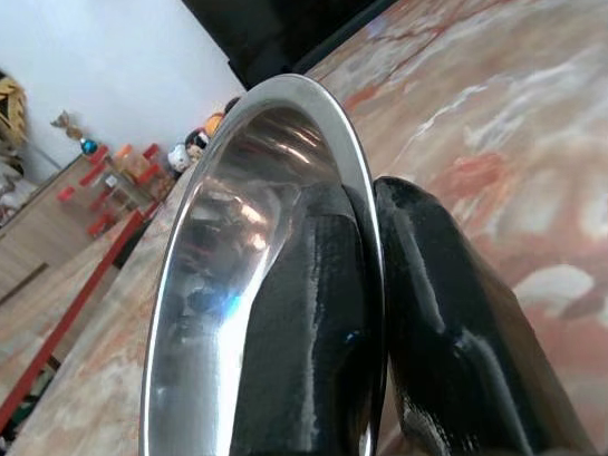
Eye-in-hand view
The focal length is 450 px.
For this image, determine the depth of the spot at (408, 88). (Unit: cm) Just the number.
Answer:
45.0
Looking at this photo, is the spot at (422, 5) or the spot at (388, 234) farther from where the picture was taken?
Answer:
spot at (422, 5)
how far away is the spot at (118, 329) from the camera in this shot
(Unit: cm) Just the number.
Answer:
54.1
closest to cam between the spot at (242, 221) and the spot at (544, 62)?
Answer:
spot at (242, 221)
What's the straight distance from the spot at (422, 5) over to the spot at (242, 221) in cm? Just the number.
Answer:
64.3
